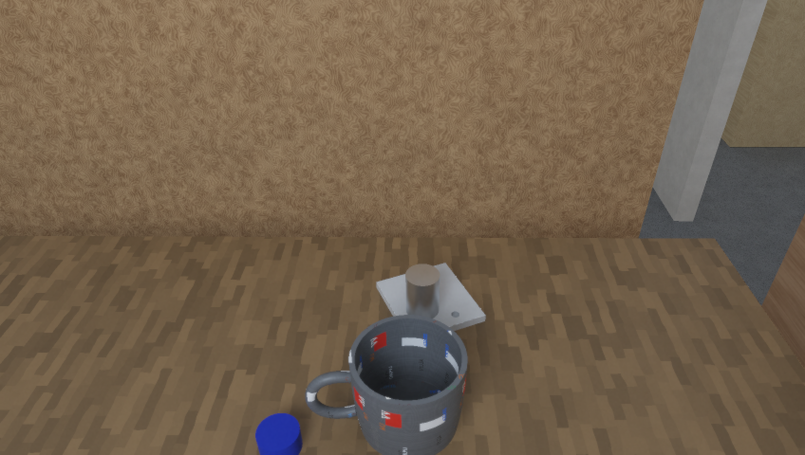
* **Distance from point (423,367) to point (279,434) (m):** 0.14
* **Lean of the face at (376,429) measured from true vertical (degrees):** 3
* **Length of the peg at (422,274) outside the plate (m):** 0.05
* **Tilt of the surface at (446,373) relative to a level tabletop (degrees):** 86
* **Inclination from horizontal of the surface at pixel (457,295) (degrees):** 0
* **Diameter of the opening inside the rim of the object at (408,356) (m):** 0.09
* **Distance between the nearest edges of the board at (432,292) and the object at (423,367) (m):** 0.04
